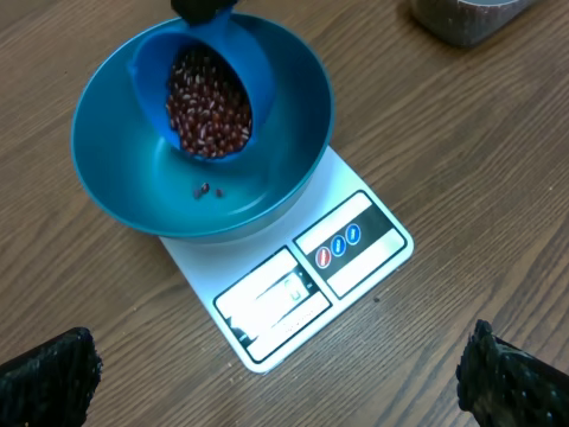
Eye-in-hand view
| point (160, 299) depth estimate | 30 cm |
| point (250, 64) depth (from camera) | 25 cm |
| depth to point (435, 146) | 33 cm |
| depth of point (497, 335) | 27 cm |
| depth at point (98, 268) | 32 cm |
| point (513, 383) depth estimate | 8 cm |
